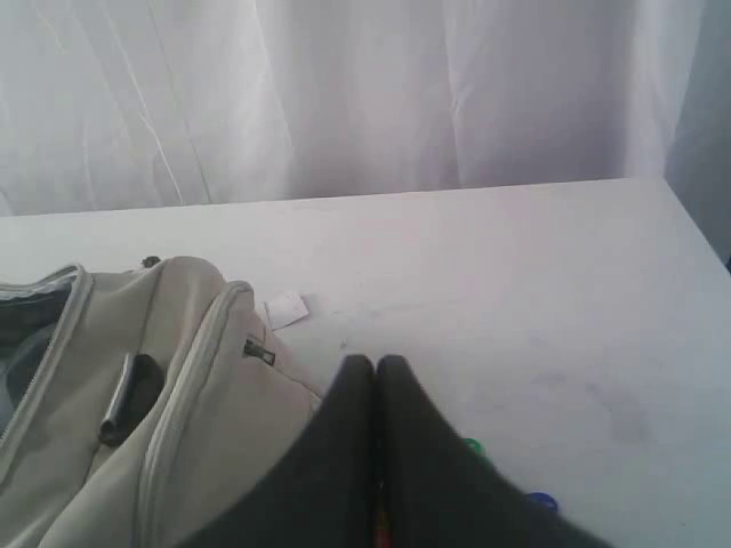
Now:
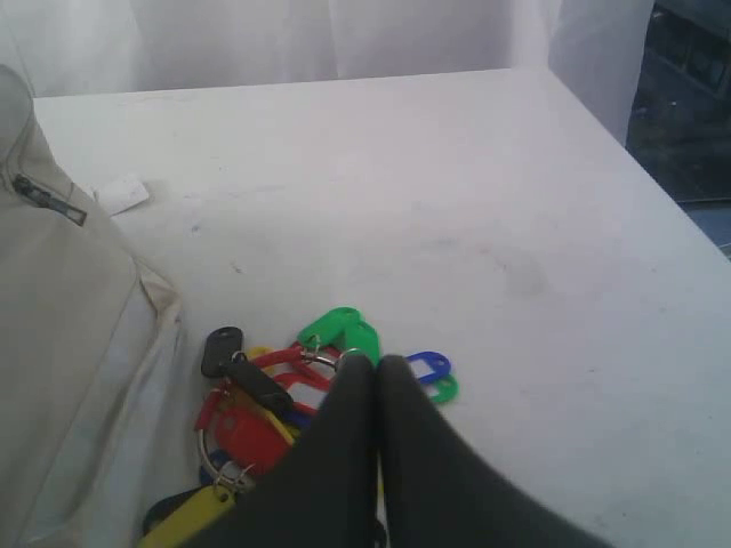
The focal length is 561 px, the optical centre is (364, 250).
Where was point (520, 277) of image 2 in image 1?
[624, 421]
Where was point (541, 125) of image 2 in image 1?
[653, 248]
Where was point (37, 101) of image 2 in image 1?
[212, 207]
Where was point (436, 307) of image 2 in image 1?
[548, 445]
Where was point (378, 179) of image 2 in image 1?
[496, 303]
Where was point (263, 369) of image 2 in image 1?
hidden
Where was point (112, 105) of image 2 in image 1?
[271, 213]
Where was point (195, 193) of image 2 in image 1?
[342, 309]
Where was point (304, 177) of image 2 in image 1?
[431, 297]
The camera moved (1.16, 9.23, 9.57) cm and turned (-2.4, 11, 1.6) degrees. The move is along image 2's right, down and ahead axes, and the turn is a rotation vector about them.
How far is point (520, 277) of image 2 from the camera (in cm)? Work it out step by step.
Same point in image 1: (624, 421)
Lens distortion: small
With the camera's turn undone = (624, 421) rotated by (2.4, -11, -1.6) degrees = (504, 380)
Disparity in y = 380 - 277 = 103 px
Pixels from centre = 380 - 250 = 130 px
Depth = (focal length * move down - pixels from centre * move ahead) / disparity = (561 * 9.23 - 130 * 9.57) / 103 = (5178.03 - 1244.1) / 103 = 3933.93 / 103 = 38.2 cm
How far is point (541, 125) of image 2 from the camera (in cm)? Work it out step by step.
Same point in image 1: (653, 248)
Lens distortion: small
With the camera's turn undone = (653, 248) rotated by (2.4, -11, -1.6) degrees = (527, 219)
Disparity in y = 219 - 125 = 94 px
Pixels from centre = 219 - 250 = -31 px
Depth = (focal length * move down - pixels from centre * move ahead) / disparity = (561 * 9.23 - (-31) * 9.57) / 94 = (5178.03 - (-296.67)) / 94 = 5474.7 / 94 = 58.2 cm
